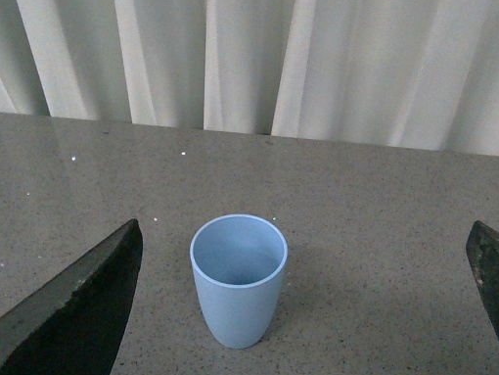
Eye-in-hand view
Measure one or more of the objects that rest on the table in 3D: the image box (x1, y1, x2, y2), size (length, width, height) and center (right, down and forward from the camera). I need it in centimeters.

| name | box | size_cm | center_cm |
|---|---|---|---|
| light blue cup | [190, 214, 288, 349] | [7.8, 7.7, 10.3] | [-0.9, 9.0, 35.5] |

